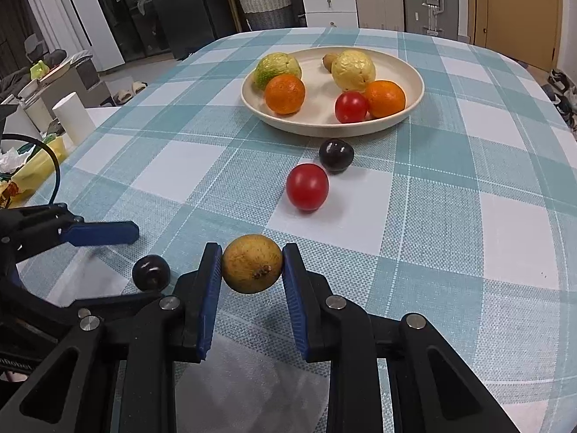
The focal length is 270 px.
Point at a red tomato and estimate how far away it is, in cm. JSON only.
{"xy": [307, 181], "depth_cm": 16.3}
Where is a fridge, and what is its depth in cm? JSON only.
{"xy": [193, 22], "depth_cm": 175.7}
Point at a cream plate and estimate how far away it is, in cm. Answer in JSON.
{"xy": [316, 81], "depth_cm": 29.5}
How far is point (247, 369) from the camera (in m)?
0.116
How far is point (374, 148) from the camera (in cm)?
20.3
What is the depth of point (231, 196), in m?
0.206
